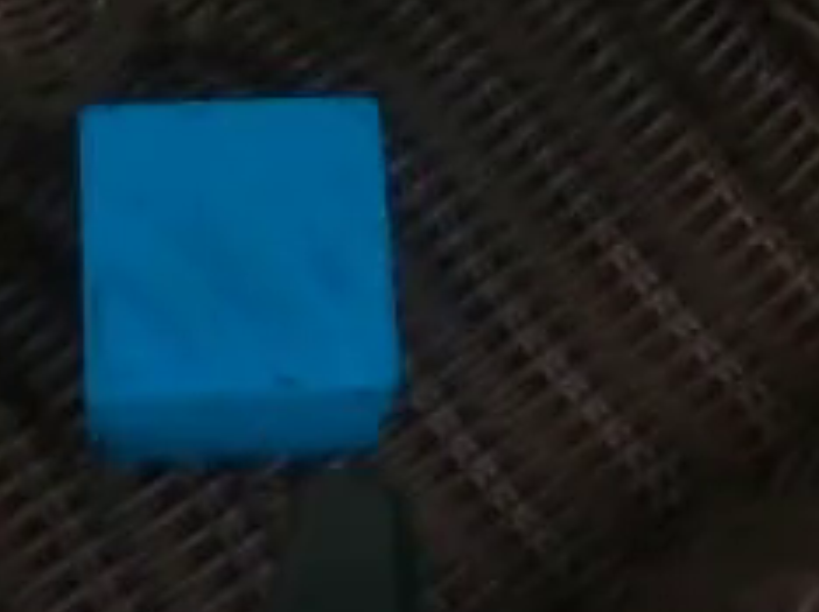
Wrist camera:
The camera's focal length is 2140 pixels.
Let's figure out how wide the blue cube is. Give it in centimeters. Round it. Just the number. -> 5
